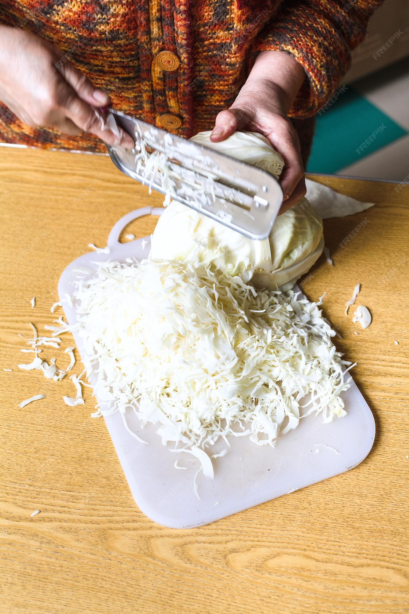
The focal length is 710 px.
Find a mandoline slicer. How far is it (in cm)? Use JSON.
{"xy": [199, 176], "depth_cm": 67.3}
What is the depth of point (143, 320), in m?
0.717
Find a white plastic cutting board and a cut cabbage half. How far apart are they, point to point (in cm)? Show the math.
White plastic cutting board: pixel (240, 460), depth ≈ 68.0 cm
Cut cabbage half: pixel (233, 245), depth ≈ 74.8 cm
Offset across the image ≈ 21.1 cm
Depth offset = 74.8 − 68.0 = 6.8 cm
Straight-line distance = √(offset across the image² + depth offset²) = √(21.1² + 6.8²) = 22.2 cm
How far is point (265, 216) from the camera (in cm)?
63.6
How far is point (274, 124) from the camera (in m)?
0.713
